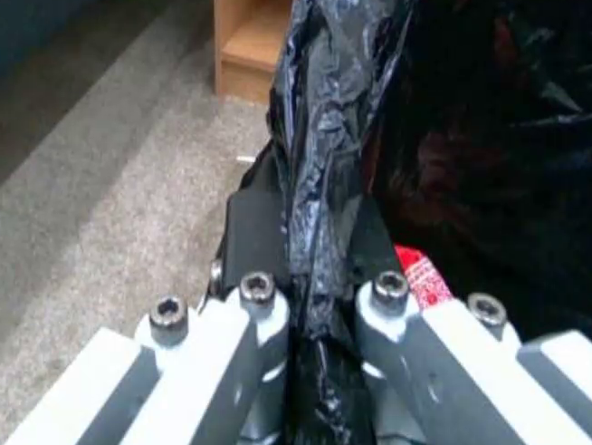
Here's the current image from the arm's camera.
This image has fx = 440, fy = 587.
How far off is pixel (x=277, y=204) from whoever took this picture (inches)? 4.7 in
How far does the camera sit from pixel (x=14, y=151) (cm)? 66.1 cm
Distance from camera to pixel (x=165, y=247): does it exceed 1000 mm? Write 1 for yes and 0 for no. 0
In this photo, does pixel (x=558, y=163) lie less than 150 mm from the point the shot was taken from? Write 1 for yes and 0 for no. 0
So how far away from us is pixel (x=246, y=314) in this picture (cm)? 8.7 cm
